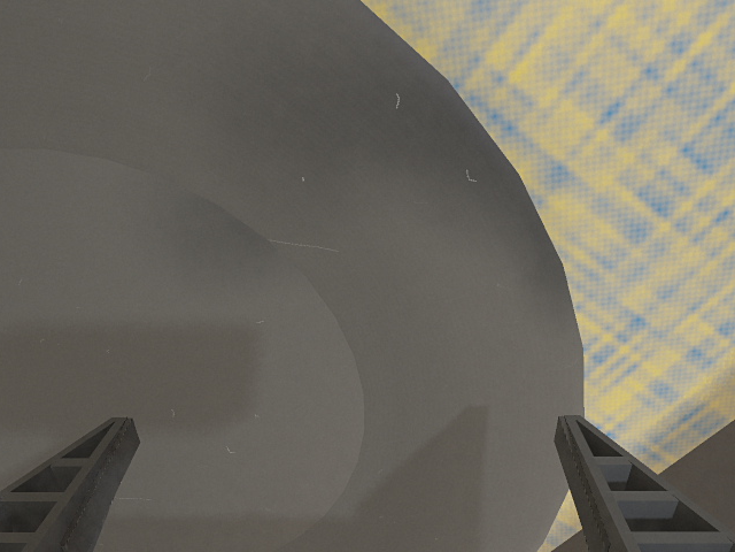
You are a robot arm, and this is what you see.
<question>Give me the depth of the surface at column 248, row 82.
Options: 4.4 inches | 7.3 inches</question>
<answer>4.4 inches</answer>
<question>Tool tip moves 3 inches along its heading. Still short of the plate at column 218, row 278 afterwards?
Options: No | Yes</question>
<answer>No</answer>
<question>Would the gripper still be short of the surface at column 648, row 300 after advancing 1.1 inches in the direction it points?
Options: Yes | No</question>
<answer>Yes</answer>
